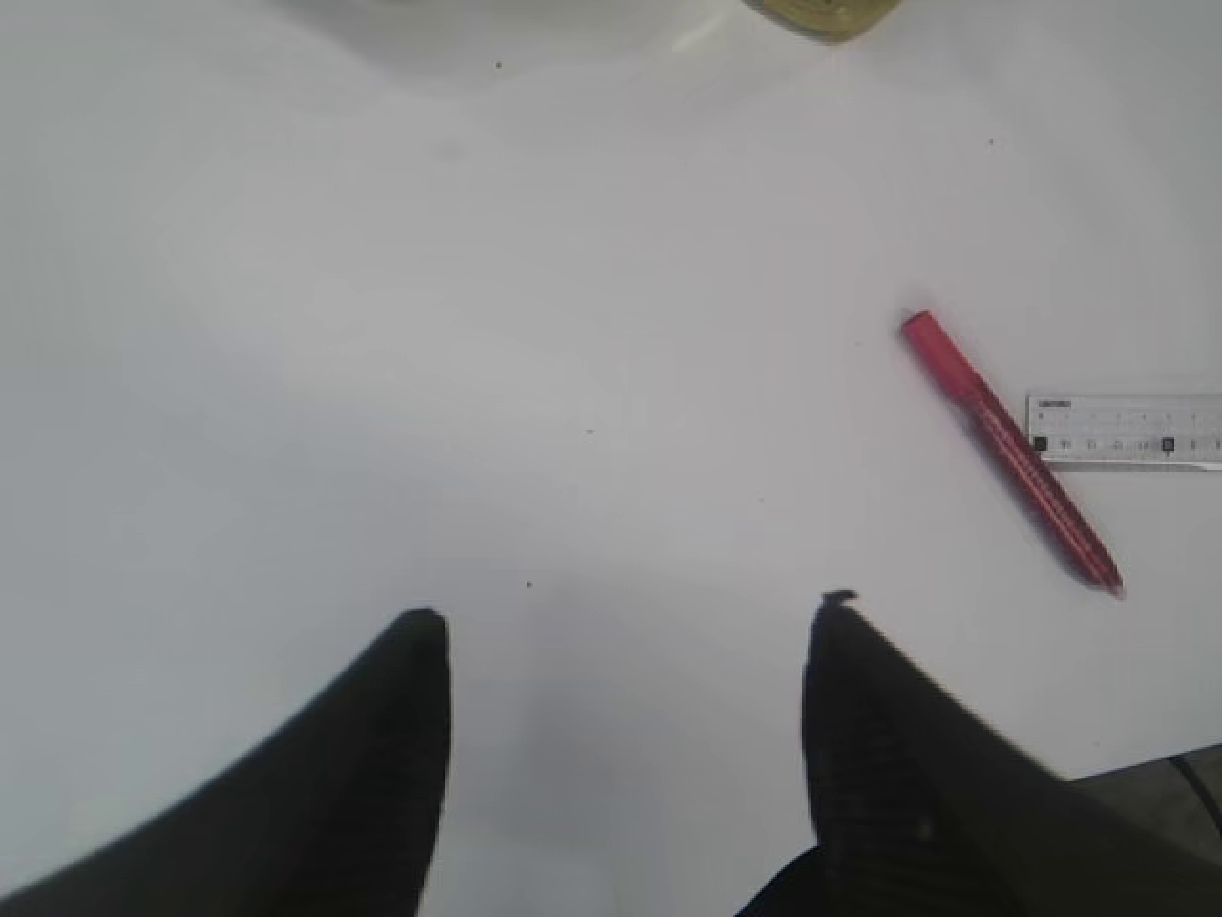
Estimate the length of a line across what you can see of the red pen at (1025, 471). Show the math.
Physical size: about 13.2 cm
Opposite edges: (913, 318), (1117, 597)
Apparent size = sqrt((1117 - 913)^2 + (597 - 318)^2) = 346 px
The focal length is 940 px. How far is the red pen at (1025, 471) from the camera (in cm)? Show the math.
Depth = focal length * physical size / apparent size = 940 * 13.2 / 346 = 35.9 cm
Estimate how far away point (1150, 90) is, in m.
0.359
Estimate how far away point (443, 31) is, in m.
0.313
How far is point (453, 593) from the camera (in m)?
0.313
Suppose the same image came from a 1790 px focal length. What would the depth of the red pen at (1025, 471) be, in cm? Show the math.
Depth = focal length * physical size / apparent size = 1790 * 13.2 / 346 = 68.3 cm
